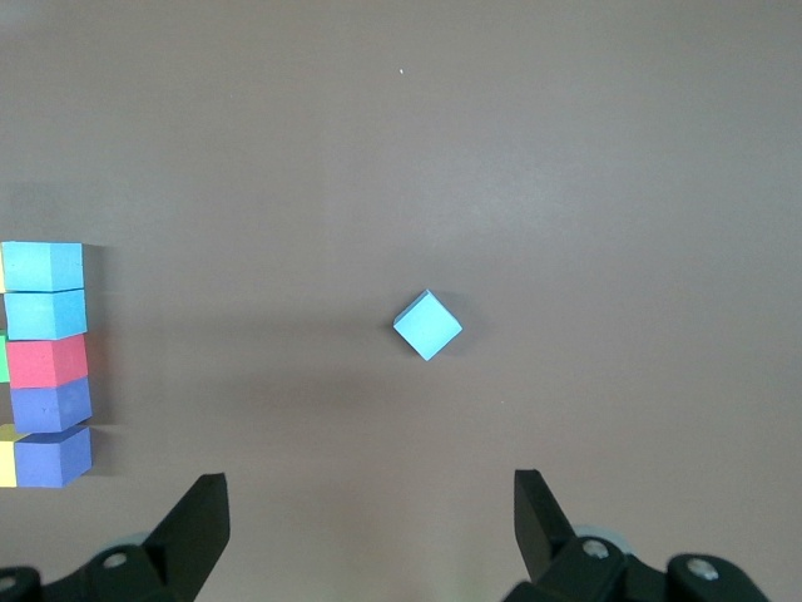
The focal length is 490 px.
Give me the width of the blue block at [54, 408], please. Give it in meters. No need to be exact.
Best guess: 0.06 meters.

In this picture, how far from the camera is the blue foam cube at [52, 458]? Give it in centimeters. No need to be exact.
Close to 62 centimeters.

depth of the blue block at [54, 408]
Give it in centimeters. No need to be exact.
Roughly 62 centimeters.

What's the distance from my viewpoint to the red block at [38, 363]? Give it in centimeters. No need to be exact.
That's 61 centimeters.

